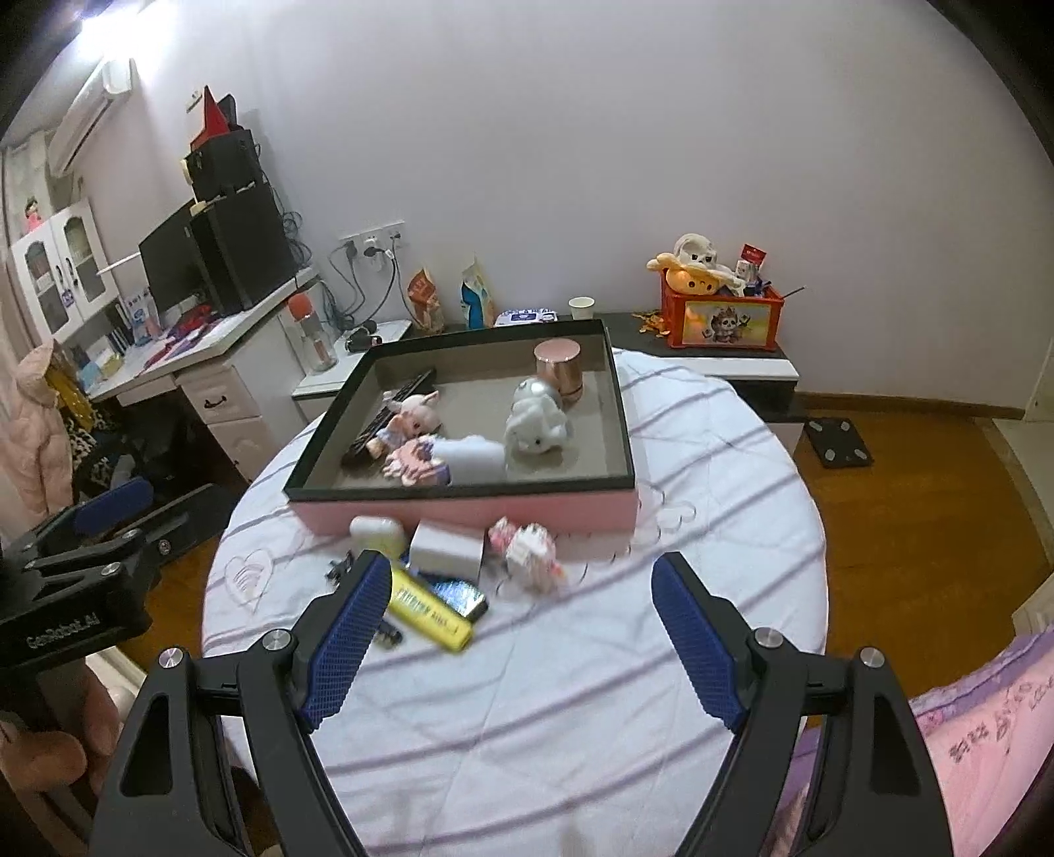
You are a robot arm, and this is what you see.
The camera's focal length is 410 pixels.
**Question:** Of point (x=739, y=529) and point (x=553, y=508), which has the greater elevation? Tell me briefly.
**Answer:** The one that's higher is point (x=553, y=508).

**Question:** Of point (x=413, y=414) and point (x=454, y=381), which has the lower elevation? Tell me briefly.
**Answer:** The one that's lower is point (x=454, y=381).

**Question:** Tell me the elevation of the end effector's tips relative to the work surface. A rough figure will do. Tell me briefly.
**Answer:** The fingertips are 137 mm off the work surface.

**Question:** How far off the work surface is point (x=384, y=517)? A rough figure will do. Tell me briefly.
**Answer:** Point (x=384, y=517) is 25 mm above the work surface.

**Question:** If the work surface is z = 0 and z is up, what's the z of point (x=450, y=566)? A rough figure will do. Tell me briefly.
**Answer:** Relative to the work surface, the height of point (x=450, y=566) is 19 mm.

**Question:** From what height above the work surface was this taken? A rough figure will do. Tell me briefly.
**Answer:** The camera is 252 mm above the work surface.

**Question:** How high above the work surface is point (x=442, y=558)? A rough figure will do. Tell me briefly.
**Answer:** Measured up from the work surface, point (x=442, y=558) is at 26 mm.

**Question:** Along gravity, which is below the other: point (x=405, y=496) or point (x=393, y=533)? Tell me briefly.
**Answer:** The one that's lower is point (x=393, y=533).

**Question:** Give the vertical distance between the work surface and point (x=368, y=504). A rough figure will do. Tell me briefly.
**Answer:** Measured up from the work surface, point (x=368, y=504) is at 38 mm.

